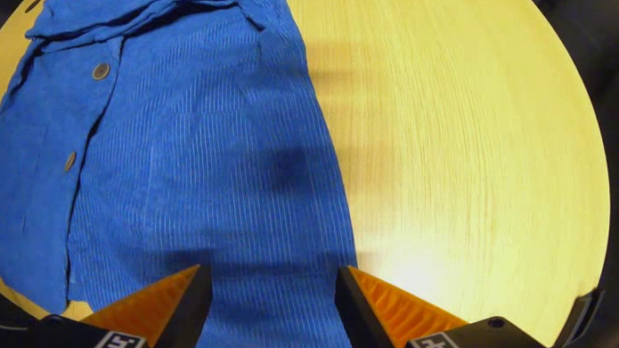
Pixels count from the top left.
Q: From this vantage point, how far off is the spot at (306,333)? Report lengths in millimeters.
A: about 159mm
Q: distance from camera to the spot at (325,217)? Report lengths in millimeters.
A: about 186mm
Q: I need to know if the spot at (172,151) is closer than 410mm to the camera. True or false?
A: true
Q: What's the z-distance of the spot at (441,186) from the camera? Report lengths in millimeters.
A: about 200mm
